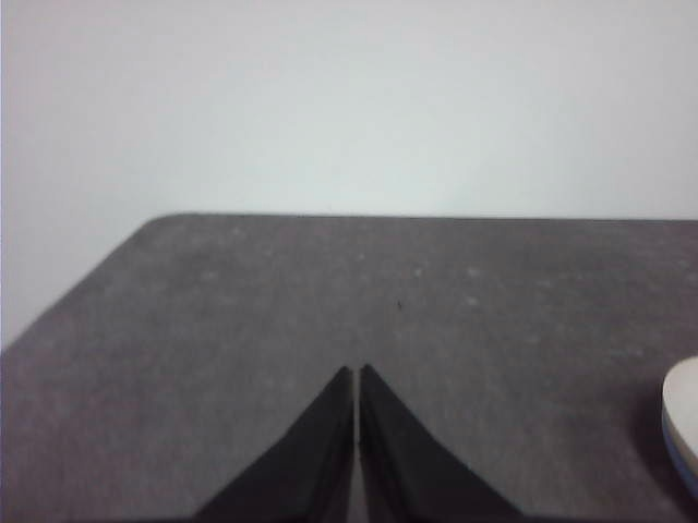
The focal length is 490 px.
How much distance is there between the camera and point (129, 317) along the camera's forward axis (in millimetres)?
466

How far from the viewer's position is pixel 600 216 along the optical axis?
75.4 centimetres

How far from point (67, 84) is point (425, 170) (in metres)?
0.497

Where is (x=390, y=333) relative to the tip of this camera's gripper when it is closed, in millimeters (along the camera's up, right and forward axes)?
(-36, 30, 330)

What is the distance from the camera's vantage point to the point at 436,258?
2.007 feet

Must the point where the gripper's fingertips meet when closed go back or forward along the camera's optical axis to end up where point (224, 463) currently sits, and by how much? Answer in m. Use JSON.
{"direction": "forward", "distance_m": 0.187}

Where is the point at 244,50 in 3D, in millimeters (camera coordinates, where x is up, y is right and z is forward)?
(277, -147, 649)

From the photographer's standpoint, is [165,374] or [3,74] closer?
[165,374]

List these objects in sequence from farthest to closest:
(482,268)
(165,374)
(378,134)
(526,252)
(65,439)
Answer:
(378,134), (526,252), (482,268), (165,374), (65,439)

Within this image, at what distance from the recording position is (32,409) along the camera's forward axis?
0.350 metres

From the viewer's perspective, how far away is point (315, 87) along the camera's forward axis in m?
0.668

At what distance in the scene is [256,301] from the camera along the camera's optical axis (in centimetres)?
50.1

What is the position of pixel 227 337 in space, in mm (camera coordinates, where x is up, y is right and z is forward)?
(-67, -115, 439)

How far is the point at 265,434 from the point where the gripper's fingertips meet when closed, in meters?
0.236

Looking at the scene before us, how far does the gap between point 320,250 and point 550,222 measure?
14.02 inches

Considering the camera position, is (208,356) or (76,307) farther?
(76,307)

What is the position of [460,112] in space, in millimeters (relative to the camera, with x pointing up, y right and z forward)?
(207, 143, 685)

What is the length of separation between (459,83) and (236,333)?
0.454m

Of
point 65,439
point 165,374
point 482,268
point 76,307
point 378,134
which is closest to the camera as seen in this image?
point 65,439

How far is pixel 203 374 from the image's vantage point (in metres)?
0.391

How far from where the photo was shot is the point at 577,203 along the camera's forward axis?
74.3 cm

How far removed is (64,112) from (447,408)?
2.076ft

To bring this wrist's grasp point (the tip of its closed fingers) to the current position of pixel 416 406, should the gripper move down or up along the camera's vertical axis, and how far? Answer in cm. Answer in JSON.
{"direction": "down", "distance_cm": 7.6}

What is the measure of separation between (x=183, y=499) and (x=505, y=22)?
0.642 m

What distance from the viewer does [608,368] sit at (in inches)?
16.30

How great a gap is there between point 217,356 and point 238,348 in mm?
20
